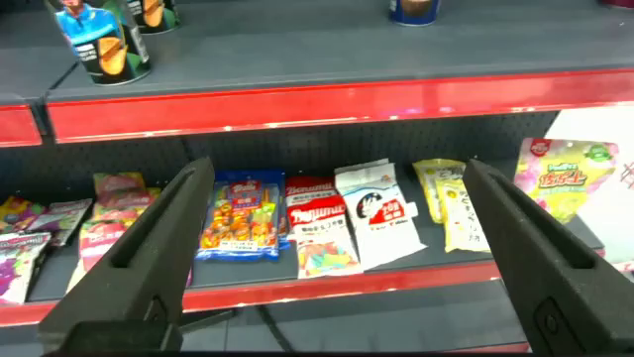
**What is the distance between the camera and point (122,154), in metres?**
about 0.750 metres

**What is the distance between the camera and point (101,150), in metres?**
about 0.741 metres

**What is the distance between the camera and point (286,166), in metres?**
about 0.809 metres

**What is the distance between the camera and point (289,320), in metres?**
about 0.973 metres

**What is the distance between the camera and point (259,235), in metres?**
about 0.661 metres

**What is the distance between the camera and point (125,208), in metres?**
about 0.727 metres

